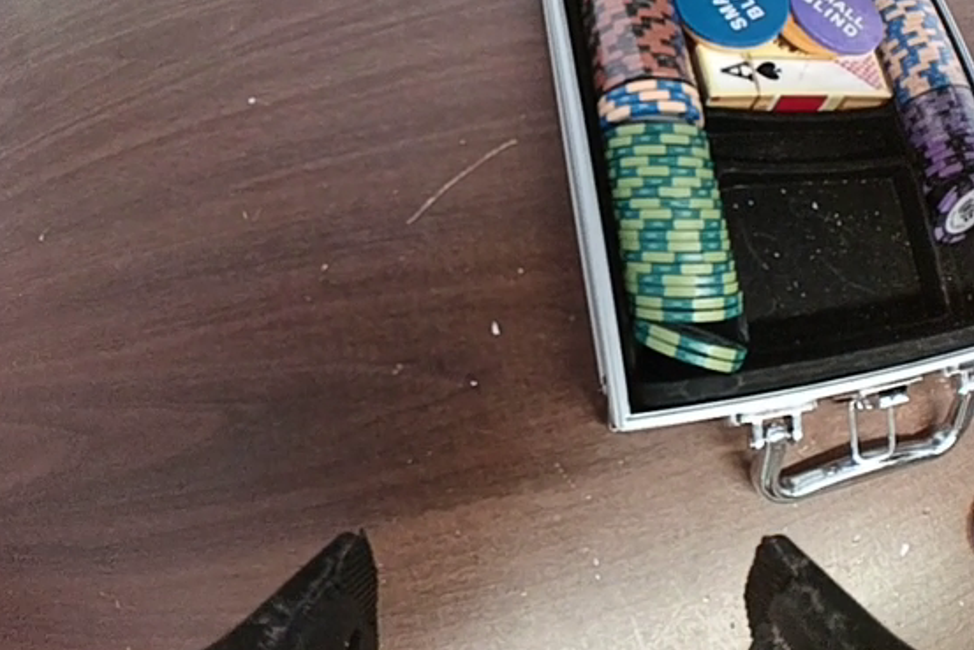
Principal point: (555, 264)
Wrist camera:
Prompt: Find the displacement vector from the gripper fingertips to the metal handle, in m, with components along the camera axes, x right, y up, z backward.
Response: (0.083, -0.028, -0.104)

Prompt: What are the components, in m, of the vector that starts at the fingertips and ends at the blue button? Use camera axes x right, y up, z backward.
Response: (0.073, 0.158, -0.128)

